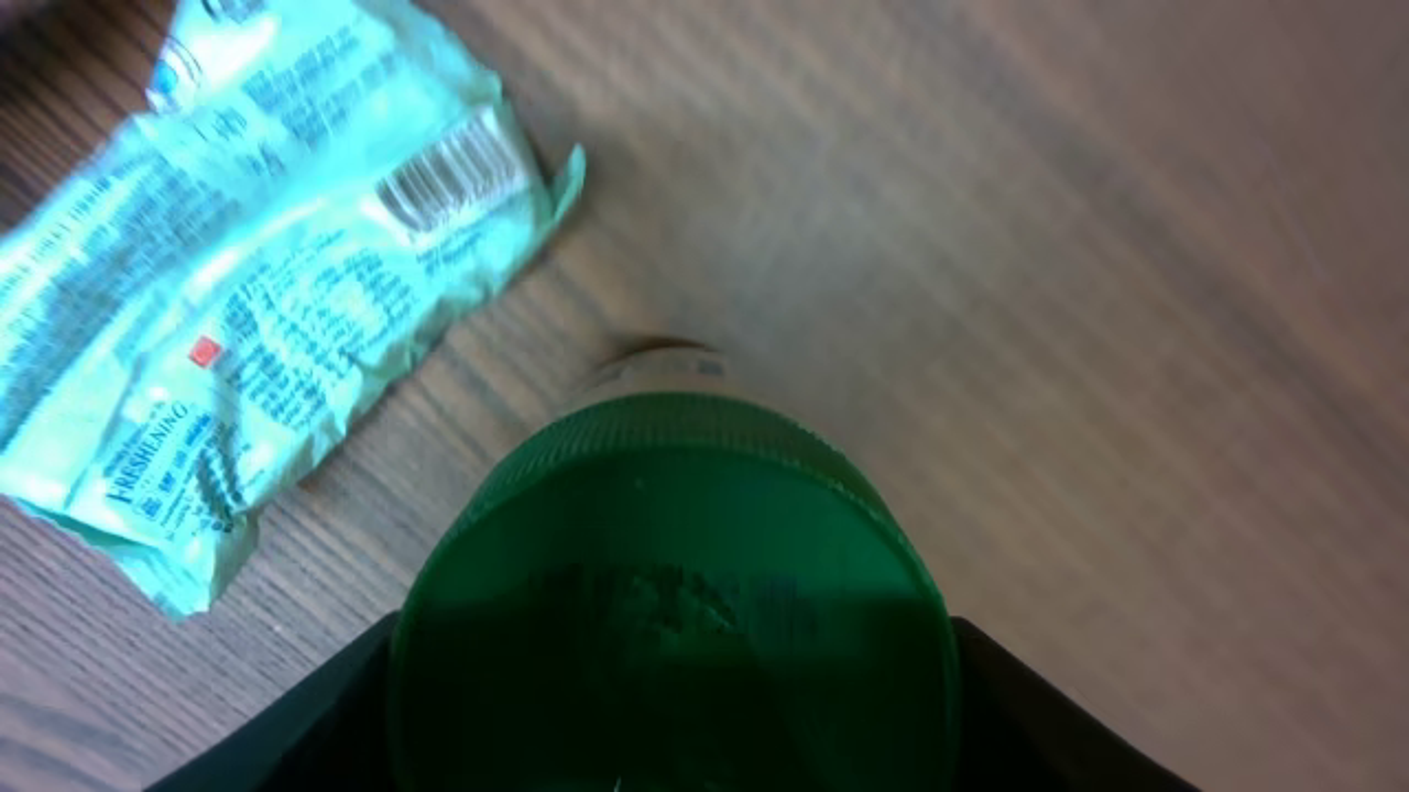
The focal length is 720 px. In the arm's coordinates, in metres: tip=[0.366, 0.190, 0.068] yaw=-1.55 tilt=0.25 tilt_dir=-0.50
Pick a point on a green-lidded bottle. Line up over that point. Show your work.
Green-lidded bottle: pixel (672, 630)
Spot straight below the gripper: (696, 655)
Gap right in the picture: about -0.005 m
Gap up in the picture: about 0.016 m
Picture right, in the arm's axes = (cos(yaw), sin(yaw)) = (cos(-1.55), sin(-1.55)) = (0.021, -1.000)
Picture up, in the arm's axes = (-sin(yaw), cos(yaw)) = (1.000, 0.021)
Move = gap right * picture right + gap up * picture up = -0.005 * (0.021, -1.000) + 0.016 * (1.000, 0.021) = (0.016, 0.005) m
New position = tip + move = (0.366, 0.190) + (0.016, 0.005) = (0.382, 0.195) m
Length of the move = sqrt(0.016^2 + 0.005^2) = 0.017 m
Lined up before moving (within 0.02 m)? 0.017 < 0.02, so yes
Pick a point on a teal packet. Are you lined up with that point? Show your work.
Teal packet: pixel (243, 271)
Spot straight below the gripper: (696, 655)
Gap right in the picture: about -0.077 m
Gap up in the picture: about 0.048 m
Picture right, in the arm's axes = (cos(yaw), sin(yaw)) = (cos(-1.55), sin(-1.55)) = (0.021, -1.000)
Picture up, in the arm's axes = (-sin(yaw), cos(yaw)) = (1.000, 0.021)
Move = gap right * picture right + gap up * picture up = -0.077 * (0.021, -1.000) + 0.048 * (1.000, 0.021) = (0.046, 0.078) m
New position = tip + move = (0.366, 0.190) + (0.046, 0.078) = (0.412, 0.268) m
Length of the move = sqrt(0.046^2 + 0.078^2) = 0.091 m
Lined up (within 0.02 m)? 0.091 >= 0.02, so no
